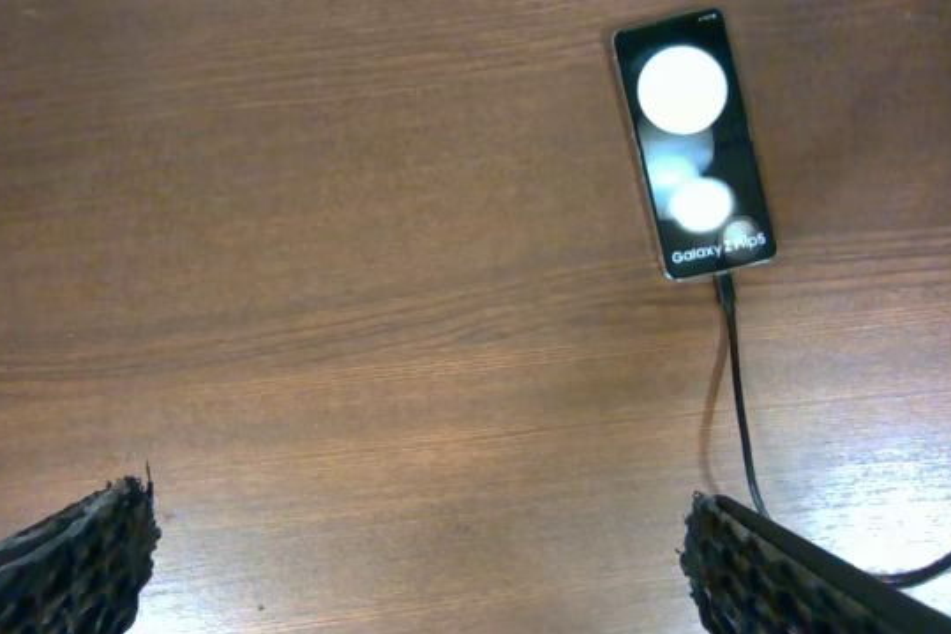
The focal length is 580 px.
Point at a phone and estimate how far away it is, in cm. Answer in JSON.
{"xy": [671, 52], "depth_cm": 36.9}
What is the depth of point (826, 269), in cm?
36.5
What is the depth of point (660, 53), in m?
0.370
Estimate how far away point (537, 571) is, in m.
0.370
